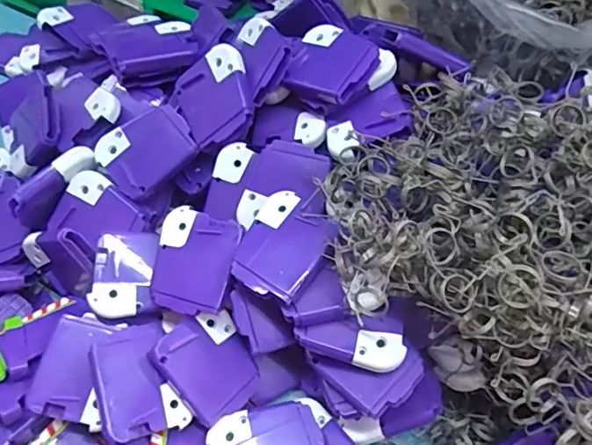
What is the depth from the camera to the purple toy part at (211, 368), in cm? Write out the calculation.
Edge pixels: (182, 320), (239, 410)
True size across the view ≈ 6.3 cm
Apparent size = √((239 − 182)² + (410 − 320)²) = 107 px
Focal length ≈ 520 px
Depth = focal length × true size ÷ apparent size = 520 × 6.3 ÷ 107 = 30.6 cm
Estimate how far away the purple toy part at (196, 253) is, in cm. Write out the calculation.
Edge pixels: (207, 214), (178, 313)
True size across the view ≈ 6.2 cm
Apparent size = √((207 − 178)² + (313 − 214)²) = 103 px
Depth = focal length × true size ÷ apparent size = 520 × 6.2 ÷ 103 = 31.3 cm
